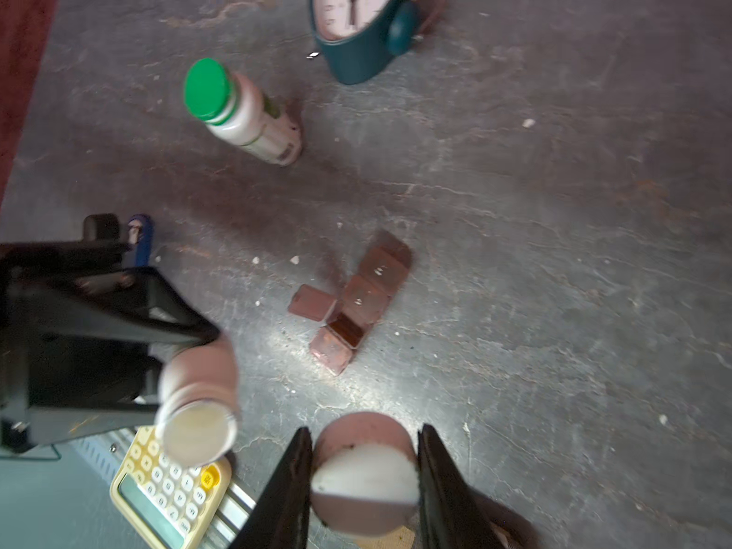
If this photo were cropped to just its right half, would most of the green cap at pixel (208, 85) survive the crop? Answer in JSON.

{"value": "no"}

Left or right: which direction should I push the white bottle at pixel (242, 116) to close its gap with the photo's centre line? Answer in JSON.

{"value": "right"}

